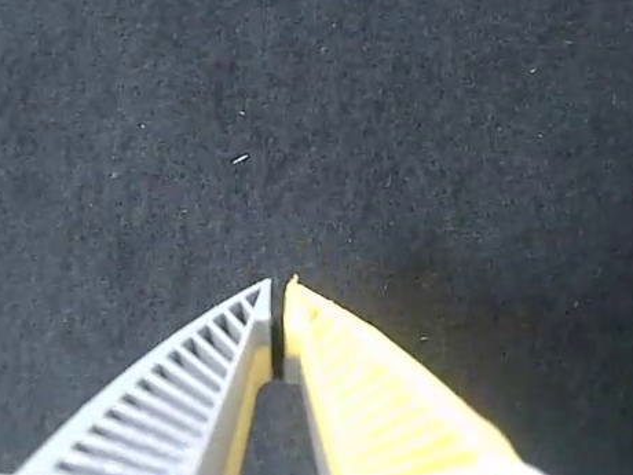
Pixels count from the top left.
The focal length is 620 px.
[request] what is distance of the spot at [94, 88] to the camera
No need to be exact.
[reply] 21 cm
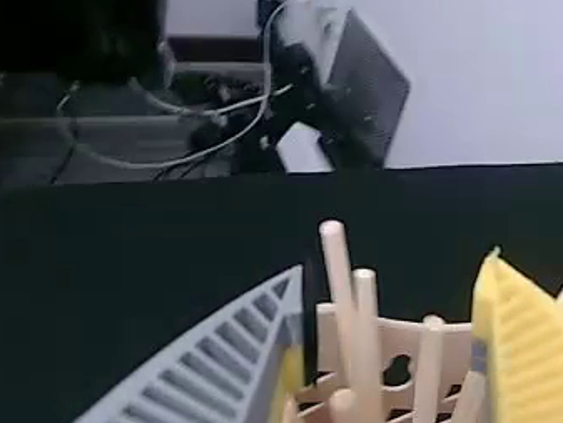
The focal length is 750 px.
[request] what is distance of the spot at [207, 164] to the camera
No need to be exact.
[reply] 160 cm
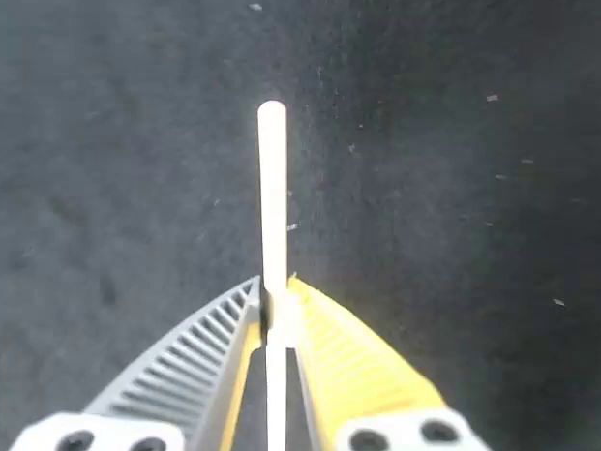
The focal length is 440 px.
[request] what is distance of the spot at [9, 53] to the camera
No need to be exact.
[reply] 16 cm
